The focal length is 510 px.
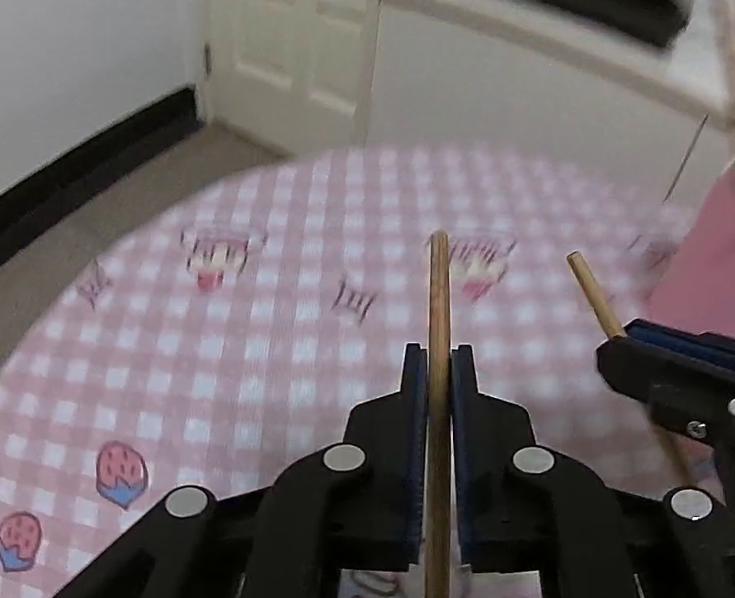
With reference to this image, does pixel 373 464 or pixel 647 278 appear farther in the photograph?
pixel 647 278

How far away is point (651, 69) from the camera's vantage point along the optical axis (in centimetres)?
38.8

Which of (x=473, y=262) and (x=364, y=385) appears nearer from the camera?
(x=364, y=385)

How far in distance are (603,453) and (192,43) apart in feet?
5.444

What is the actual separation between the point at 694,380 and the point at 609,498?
0.059 meters

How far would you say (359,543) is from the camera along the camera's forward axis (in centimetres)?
7.3

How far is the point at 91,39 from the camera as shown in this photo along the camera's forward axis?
1.175 metres

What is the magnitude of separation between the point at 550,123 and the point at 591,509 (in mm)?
495

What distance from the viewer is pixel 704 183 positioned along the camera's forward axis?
421 millimetres

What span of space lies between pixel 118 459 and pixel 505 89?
481 millimetres

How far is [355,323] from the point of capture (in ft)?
0.880

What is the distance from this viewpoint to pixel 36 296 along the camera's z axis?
110.9 centimetres

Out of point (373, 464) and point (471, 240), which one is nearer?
point (373, 464)

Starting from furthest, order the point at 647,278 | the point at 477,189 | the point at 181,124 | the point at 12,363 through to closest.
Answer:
the point at 181,124, the point at 477,189, the point at 647,278, the point at 12,363

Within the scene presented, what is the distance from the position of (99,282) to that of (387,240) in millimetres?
177

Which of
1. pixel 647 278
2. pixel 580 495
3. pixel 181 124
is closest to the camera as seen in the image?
pixel 580 495

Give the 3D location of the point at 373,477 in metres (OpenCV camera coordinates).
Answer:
(0.000, 0.030, 0.084)

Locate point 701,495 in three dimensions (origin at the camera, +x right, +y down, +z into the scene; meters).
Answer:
(0.050, 0.033, 0.063)

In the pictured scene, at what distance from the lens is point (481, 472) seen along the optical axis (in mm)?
81

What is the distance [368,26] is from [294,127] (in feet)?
3.105

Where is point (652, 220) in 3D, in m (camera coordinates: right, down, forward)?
(0.213, -0.055, 0.339)

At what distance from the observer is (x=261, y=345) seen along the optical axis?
255mm

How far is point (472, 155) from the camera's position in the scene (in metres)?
0.373
